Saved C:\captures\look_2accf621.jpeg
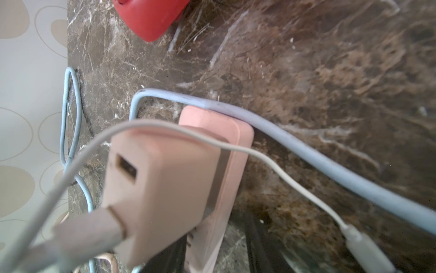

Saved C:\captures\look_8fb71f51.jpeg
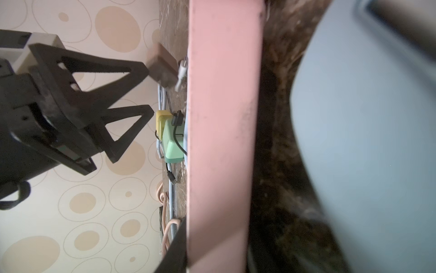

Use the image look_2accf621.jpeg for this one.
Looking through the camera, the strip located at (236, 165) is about 8.9 centimeters away.
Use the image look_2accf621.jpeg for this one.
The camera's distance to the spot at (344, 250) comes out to 7.6 centimeters.
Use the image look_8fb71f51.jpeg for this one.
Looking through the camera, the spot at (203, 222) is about 6.4 centimeters away.
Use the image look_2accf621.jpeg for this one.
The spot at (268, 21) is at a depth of 9.3 centimeters.
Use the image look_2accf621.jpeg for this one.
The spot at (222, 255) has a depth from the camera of 11.6 centimeters.
